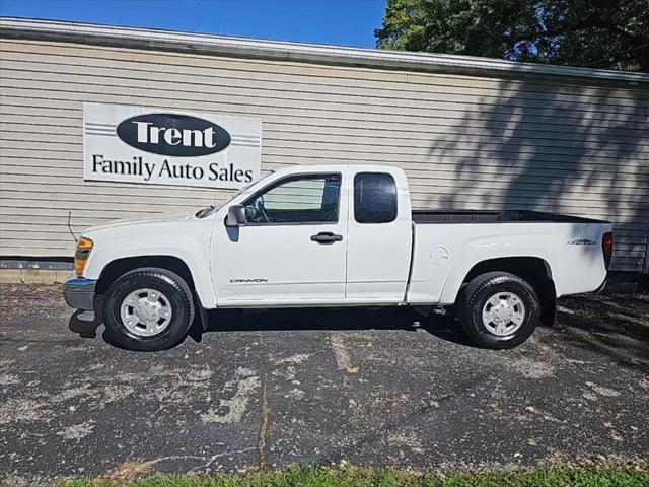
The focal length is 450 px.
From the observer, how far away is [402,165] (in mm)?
7508

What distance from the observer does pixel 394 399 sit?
3.66 meters

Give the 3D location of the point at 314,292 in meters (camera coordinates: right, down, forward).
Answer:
(-0.10, 0.50, 4.57)

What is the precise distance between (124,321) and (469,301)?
346cm

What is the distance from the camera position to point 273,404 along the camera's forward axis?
3525 millimetres

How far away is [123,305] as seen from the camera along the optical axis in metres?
4.36

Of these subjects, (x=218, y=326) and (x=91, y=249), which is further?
(x=218, y=326)

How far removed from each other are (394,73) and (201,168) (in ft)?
11.4

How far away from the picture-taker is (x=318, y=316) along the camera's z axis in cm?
577

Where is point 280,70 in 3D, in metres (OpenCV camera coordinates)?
(-0.69, -2.72, 7.07)

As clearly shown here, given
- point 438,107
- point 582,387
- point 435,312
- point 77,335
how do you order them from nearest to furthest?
point 582,387 < point 77,335 < point 435,312 < point 438,107

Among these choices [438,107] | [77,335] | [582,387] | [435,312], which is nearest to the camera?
[582,387]

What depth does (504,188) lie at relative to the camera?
7.72 meters

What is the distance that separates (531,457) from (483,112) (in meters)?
5.95

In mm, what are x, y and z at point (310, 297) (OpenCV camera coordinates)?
(-140, 553, 4578)

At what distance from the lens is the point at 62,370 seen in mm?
4020

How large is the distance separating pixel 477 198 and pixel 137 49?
592cm

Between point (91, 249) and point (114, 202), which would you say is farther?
point (114, 202)

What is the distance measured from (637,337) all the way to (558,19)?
42.9 feet

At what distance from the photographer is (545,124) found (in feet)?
24.9

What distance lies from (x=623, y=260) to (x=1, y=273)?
10.4 meters

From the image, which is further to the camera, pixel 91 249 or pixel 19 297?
pixel 19 297

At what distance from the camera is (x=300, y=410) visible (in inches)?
135
